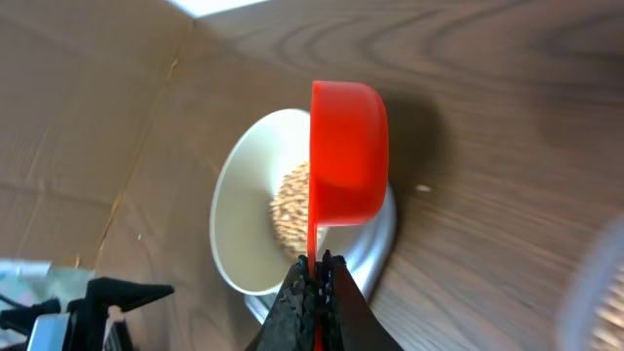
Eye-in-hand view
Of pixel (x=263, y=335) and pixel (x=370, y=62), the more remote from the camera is pixel (x=370, y=62).
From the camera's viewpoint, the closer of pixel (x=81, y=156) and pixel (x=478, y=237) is pixel (x=478, y=237).
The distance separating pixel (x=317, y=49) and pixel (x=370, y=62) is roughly 11.3 cm.
